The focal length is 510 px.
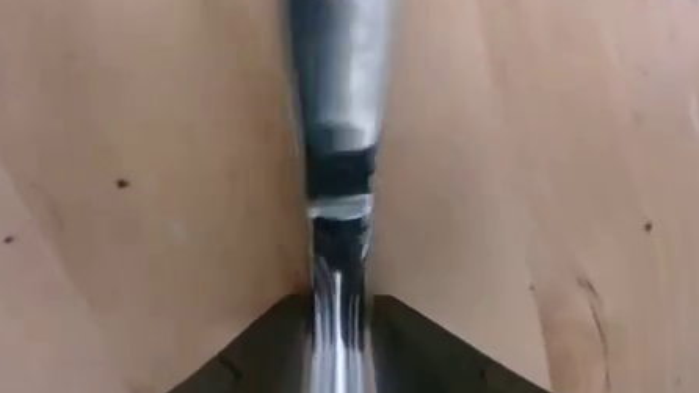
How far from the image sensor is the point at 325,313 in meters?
0.09

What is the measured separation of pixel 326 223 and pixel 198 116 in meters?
0.03

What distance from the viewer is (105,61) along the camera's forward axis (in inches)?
2.79

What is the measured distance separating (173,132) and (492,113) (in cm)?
5.1

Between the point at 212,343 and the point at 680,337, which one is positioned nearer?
the point at 212,343

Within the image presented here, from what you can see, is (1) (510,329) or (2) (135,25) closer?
(2) (135,25)

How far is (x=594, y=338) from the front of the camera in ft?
0.36

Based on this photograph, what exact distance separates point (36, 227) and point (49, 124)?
1.8cm

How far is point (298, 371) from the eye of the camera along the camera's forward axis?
85 millimetres

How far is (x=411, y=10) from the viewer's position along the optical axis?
0.08 metres

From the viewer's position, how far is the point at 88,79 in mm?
71

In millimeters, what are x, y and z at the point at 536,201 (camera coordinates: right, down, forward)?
(33, 1, 94)

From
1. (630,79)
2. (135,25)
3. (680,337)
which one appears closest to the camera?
(135,25)

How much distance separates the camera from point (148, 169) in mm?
76

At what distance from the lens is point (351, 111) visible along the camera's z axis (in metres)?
0.08

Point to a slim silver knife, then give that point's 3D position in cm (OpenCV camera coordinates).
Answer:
[336, 130], at (-0.2, -1.0, 8.1)

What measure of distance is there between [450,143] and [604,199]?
0.108 ft

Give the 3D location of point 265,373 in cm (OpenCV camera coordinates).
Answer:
(-1.1, 2.4, 6.7)
